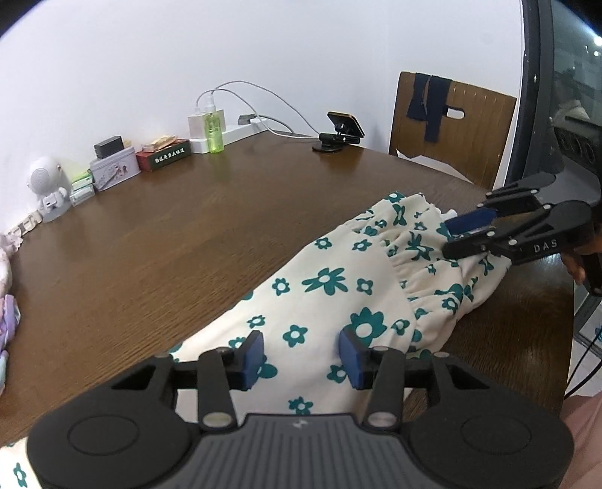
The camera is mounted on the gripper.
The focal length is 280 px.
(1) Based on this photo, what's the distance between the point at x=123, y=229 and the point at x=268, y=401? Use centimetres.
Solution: 32.1 centimetres
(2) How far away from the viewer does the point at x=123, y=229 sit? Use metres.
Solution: 0.323 metres
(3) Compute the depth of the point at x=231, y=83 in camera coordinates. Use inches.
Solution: 23.9 inches
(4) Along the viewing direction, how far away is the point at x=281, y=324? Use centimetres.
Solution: 16.8 centimetres
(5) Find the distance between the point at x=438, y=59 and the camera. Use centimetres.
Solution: 79.7 centimetres
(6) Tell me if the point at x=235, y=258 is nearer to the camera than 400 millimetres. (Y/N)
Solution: Y
